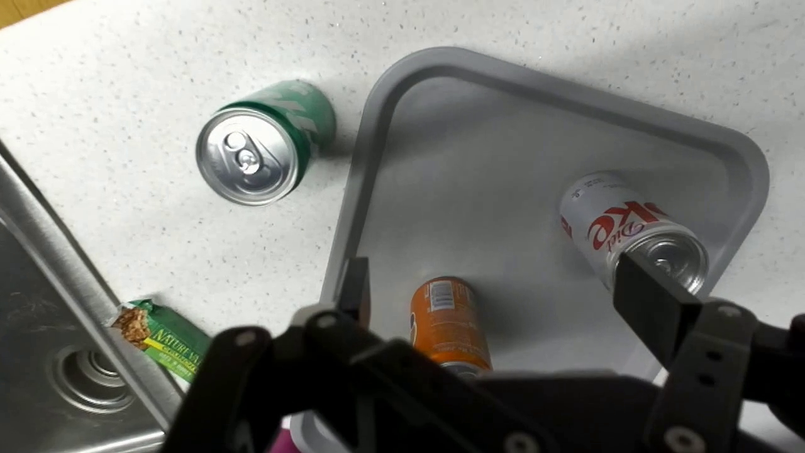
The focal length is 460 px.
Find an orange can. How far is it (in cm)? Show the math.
Position in the image: (448, 318)
Endpoints: (410, 335), (478, 321)
Size in pixels = sqrt((478 - 410)^2 + (335 - 321)^2) = 69 px
Actual size ≈ 5.2 cm
Depth = focal length * actual size / size in pixels = 460 * 5.2 / 69 = 34.7 cm
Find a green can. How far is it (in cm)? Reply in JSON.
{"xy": [305, 113], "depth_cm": 26.8}
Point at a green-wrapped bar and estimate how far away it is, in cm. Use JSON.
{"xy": [166, 339], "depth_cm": 38.6}
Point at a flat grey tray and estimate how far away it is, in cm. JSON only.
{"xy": [477, 126], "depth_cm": 33.7}
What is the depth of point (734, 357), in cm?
9.3
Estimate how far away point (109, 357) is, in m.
0.418
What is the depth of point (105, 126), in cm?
34.0
